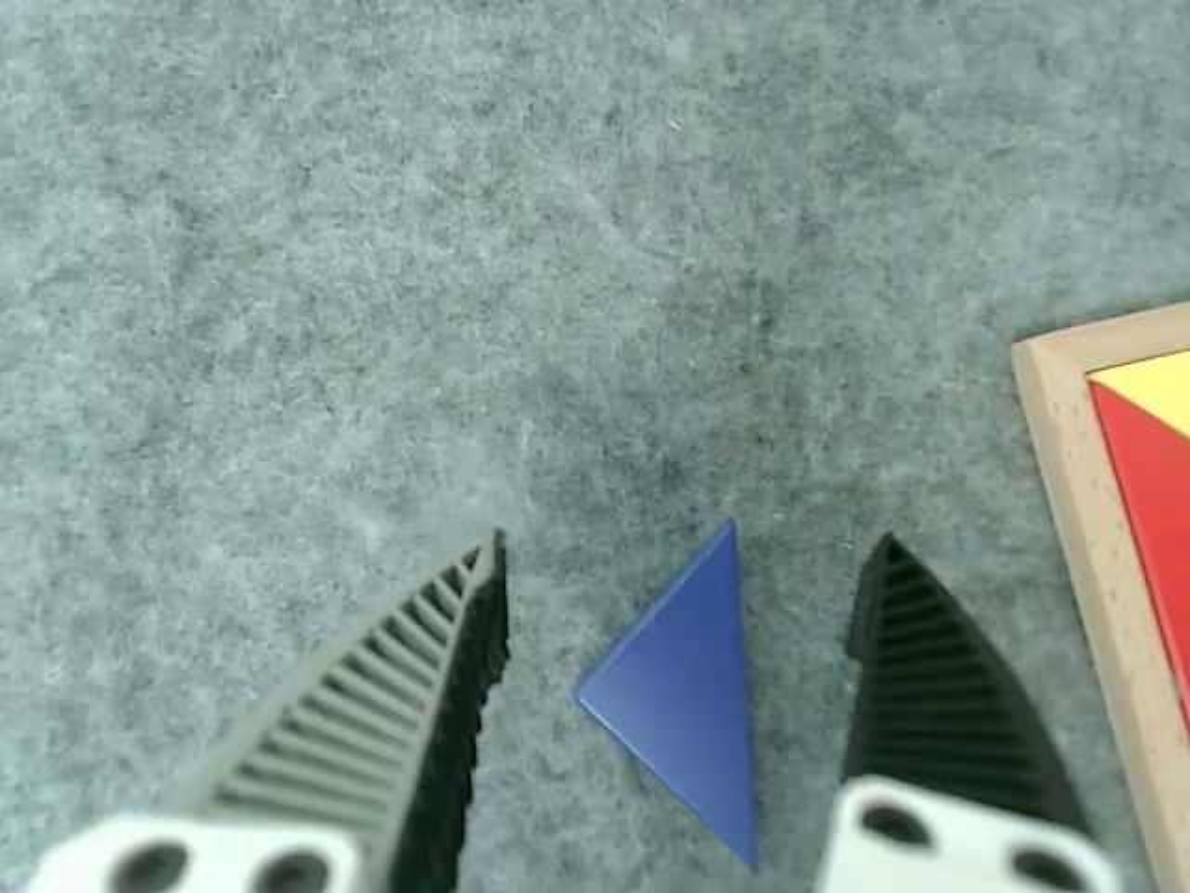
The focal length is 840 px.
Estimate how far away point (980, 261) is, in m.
0.19
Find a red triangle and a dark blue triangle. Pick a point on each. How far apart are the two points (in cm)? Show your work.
Red triangle: pixel (1150, 454), depth ≈ 17.3 cm
Dark blue triangle: pixel (666, 689), depth ≈ 16.5 cm
Difference in the image plane ≈ 11.0 cm
Depth difference = 17.3 - 16.5 = 0.8 cm
Distance = √(difference in the image plane² + depth difference²) = √(11.0² + 0.8²) = 11.0 cm
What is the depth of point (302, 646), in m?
0.17
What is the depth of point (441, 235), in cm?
18.4
